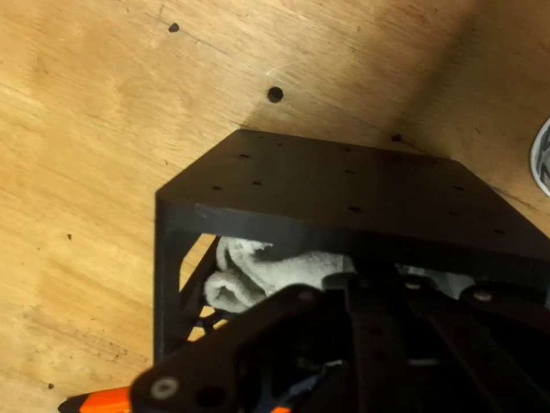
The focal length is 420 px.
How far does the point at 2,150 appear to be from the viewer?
0.954ft

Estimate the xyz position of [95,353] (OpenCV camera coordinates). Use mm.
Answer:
(-143, 117, 339)

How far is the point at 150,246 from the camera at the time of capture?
11.81 inches

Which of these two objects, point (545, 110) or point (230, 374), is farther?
point (545, 110)

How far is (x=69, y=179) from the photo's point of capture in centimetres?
29.1

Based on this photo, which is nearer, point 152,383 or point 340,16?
point 152,383

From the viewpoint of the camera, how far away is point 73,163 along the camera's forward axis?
0.29 meters

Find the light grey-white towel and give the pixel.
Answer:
(298, 270)

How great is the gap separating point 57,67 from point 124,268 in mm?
141

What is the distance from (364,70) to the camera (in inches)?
9.55

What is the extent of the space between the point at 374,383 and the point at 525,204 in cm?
22.6

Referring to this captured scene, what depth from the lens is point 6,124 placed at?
11.18 inches

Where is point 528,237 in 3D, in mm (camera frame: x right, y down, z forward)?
(89, 11, 144)

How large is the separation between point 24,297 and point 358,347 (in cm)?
32.1

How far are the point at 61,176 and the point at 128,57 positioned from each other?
95mm

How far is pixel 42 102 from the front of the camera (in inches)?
10.86

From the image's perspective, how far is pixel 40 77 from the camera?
0.888 ft

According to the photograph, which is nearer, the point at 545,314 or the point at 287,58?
the point at 545,314
